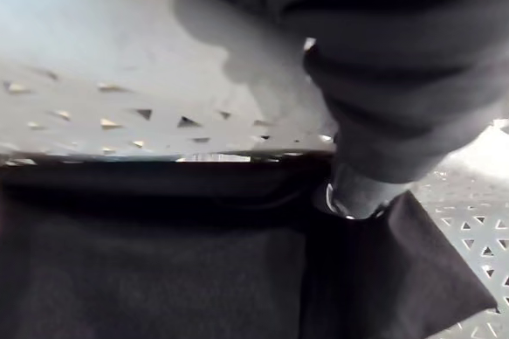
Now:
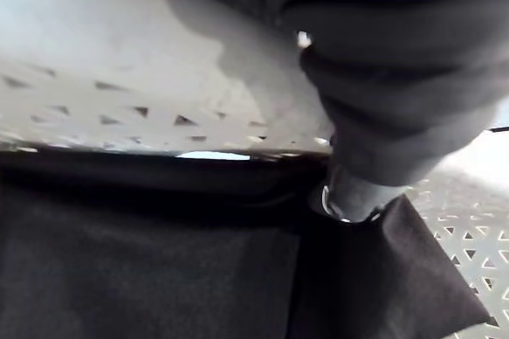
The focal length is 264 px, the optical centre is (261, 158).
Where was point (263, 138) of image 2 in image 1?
moved
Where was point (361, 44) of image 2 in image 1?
on the gripper
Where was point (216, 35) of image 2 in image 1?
moved
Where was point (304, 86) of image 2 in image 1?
moved
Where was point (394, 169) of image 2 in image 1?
on the gripper
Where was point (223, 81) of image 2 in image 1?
moved
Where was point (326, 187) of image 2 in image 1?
on the gripper
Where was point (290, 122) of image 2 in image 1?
moved
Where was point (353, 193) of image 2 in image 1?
on the gripper
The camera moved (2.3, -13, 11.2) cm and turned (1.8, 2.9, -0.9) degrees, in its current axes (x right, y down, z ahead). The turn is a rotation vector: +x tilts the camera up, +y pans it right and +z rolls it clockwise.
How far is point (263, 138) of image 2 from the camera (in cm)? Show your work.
Same point in image 1: it moved, so can't triangulate
Depth ≈ 9.9 cm
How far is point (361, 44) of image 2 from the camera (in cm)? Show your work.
Same point in image 1: it moves with the camera, so can't triangulate
Depth ≈ 5.2 cm
